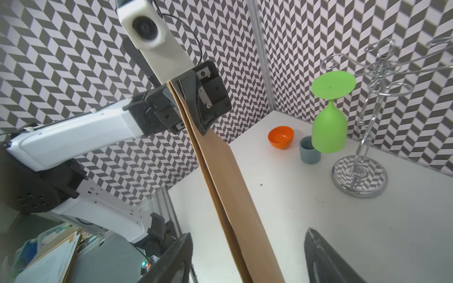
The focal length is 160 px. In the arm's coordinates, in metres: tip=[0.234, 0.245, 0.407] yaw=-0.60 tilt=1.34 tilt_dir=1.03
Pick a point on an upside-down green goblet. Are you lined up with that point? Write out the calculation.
Upside-down green goblet: pixel (329, 132)
Spot straight below the gripper: below the picture
Error right in the picture ≈ 0.179 m
Error up in the picture ≈ 0.264 m
Picture right, in the arm's axes = (cos(yaw), sin(yaw)) = (cos(-0.60), sin(-0.60)) = (0.825, -0.565)
Picture up, in the arm's axes = (-sin(yaw), cos(yaw)) = (0.565, 0.825)
Move = error right · picture right + error up · picture up = 0.179 · (0.825, -0.565) + 0.264 · (0.565, 0.825) = (0.297, 0.117) m
New position = tip + move = (0.234, 0.245) + (0.297, 0.117) = (0.531, 0.362) m
Length of the move = √(0.297² + 0.117²) = 0.319 m
Lined up (within 0.02 m)? 0.319 ≥ 0.02, so no
